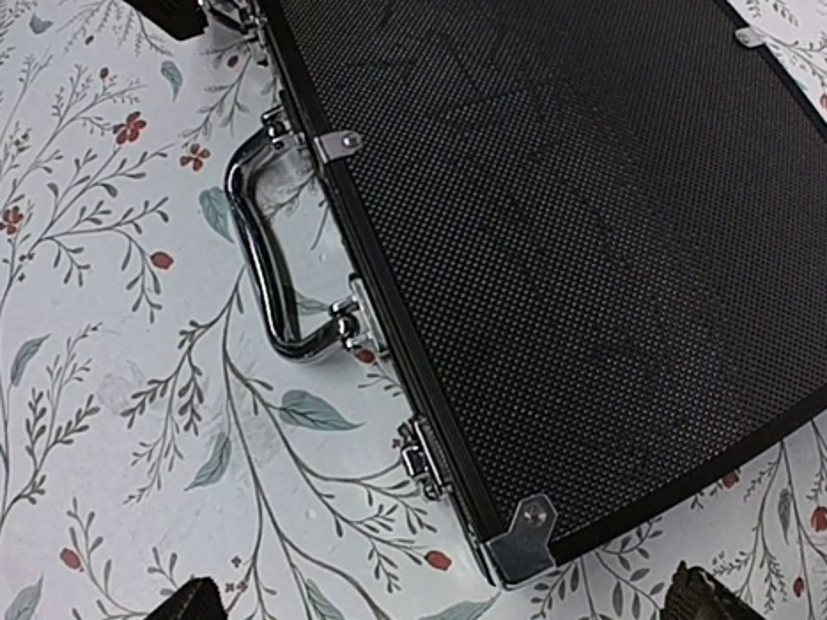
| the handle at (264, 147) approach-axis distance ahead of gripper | 189 millimetres. |
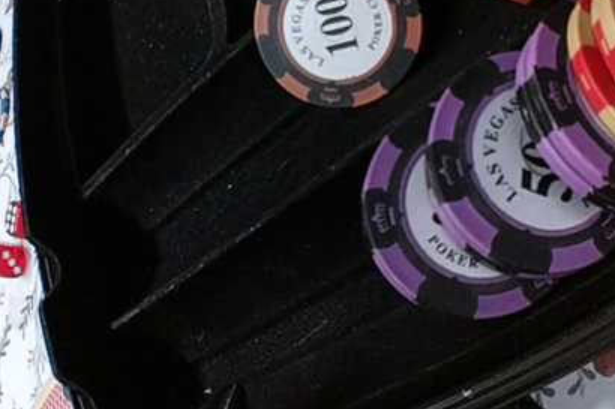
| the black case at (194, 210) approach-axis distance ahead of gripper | 48 millimetres. |
